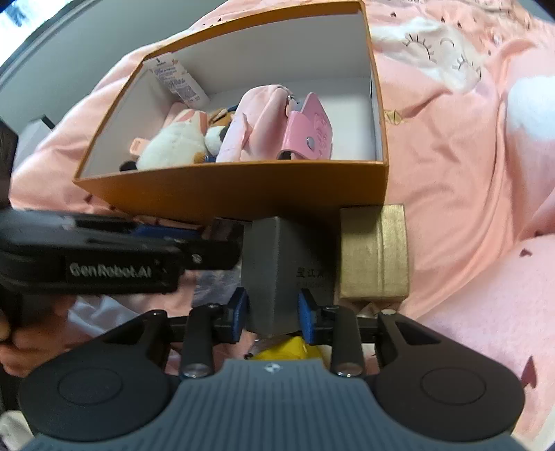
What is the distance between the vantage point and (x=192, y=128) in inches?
9.96

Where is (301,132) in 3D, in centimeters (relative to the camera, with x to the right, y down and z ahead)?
(2.2, -7.7, 18.9)

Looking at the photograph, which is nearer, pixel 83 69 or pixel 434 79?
pixel 434 79

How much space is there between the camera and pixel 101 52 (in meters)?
0.902

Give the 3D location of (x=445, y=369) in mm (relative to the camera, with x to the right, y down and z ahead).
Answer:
(43, 35, 47)

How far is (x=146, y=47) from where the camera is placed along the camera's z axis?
33.6 centimetres

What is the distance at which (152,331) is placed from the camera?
7.2cm

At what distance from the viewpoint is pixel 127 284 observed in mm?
94

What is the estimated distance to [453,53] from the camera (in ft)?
0.814

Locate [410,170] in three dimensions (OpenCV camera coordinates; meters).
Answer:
(0.129, -0.058, 0.215)

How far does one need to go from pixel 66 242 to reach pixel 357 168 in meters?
0.135

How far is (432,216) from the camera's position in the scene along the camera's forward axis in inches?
7.40

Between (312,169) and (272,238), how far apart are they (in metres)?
0.043

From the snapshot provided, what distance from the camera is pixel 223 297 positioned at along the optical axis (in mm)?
216

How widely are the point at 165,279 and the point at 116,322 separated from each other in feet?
0.390

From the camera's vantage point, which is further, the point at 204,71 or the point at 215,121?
the point at 204,71

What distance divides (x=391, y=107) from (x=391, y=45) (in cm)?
14.3

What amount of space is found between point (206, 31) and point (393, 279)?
1.087 ft

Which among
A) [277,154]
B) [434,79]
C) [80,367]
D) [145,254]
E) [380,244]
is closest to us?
[80,367]

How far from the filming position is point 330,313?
98 mm

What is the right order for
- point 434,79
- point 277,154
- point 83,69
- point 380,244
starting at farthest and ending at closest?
point 83,69
point 434,79
point 277,154
point 380,244

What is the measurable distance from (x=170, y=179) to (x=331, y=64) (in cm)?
24.5
